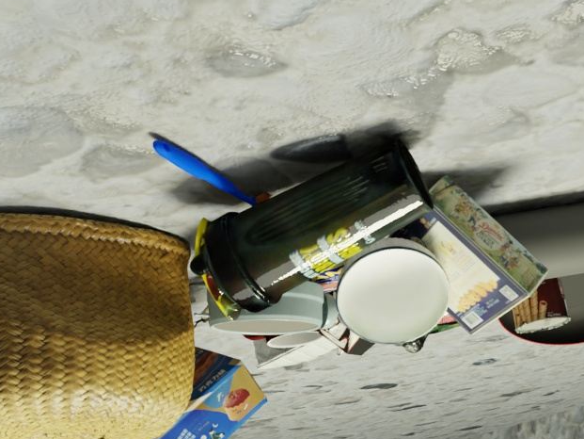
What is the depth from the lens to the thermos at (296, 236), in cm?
78.1
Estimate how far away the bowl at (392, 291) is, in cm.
90.1
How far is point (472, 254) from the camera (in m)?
0.889
